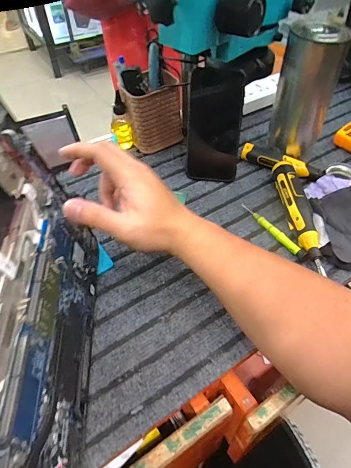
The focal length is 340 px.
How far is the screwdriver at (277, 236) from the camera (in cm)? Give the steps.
Opposite edges: (242, 204), (305, 260)
Real span parallel to the image plane ≈ 11.8 cm
Span in the image = √((305 - 242)² + (260 - 204)²) = 84 px
Depth = focal length × real span / span in the image = 340 × 11.8 / 84 = 47.8 cm
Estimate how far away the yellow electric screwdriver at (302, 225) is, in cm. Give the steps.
Opposite edges: (283, 160), (324, 277)
Real span parallel to the image plane ≈ 17.7 cm
Span in the image = √((324 - 283)² + (277 - 160)²) = 124 px
Depth = focal length × real span / span in the image = 340 × 17.7 / 124 = 48.5 cm
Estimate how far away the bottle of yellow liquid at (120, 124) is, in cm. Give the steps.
Opposite edges: (117, 90), (128, 150)
Real span parallel to the image plane ≈ 10.3 cm
Span in the image = √((128 - 117)² + (150 - 90)²) = 61 px
Depth = focal length × real span / span in the image = 340 × 10.3 / 61 = 57.4 cm
